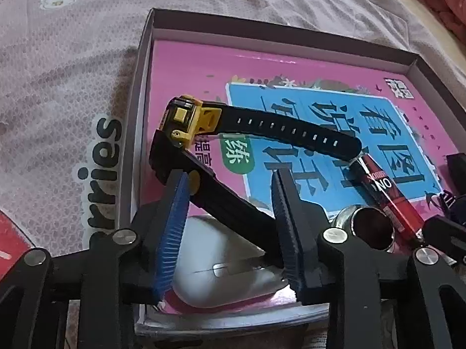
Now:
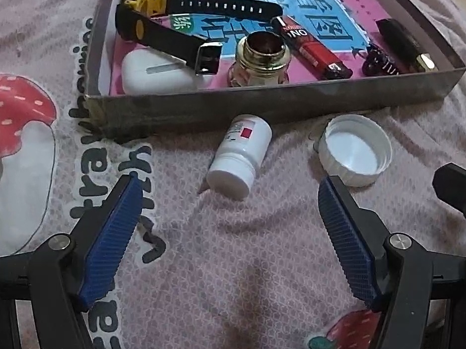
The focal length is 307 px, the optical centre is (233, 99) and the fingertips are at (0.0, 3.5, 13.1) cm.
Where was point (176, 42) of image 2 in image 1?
[248, 219]
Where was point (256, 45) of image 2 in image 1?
[361, 235]
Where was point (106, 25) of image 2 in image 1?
[134, 142]
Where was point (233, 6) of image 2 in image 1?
[303, 133]
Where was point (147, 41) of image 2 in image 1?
[202, 201]
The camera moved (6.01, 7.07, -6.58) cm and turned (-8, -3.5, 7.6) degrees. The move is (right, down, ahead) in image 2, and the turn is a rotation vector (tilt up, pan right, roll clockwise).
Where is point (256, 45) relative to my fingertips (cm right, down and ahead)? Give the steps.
Match in image 1: (361, 235)
Lens distortion: too large to triangulate
Depth ≈ 19.3 cm
Right of the camera = (x - centre x) × depth / focal length = (256 - 233) × 19.3 / 307 = 1.4 cm
Down from the camera = (y - centre y) × depth / focal length = (45 - 99) × 19.3 / 307 = -3.4 cm
Offset = (right, down, depth) - fingertips = (1.4, -3.4, 19.3) - (0.0, 3.5, 13.1) = (1.4, -6.9, 6.2) cm
Between the fingers? no
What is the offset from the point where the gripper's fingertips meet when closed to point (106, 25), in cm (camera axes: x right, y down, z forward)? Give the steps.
Match in image 1: (134, 142)
Lens distortion: too large to triangulate
Depth ≈ 22.3 cm
Right of the camera ≈ -10.0 cm
Down from the camera ≈ -5.9 cm
Offset = (right, down, depth) - fingertips = (-10.0, -5.9, 22.3) - (0.0, 3.5, 13.1) = (-10.0, -9.4, 9.2) cm
Between the fingers? no
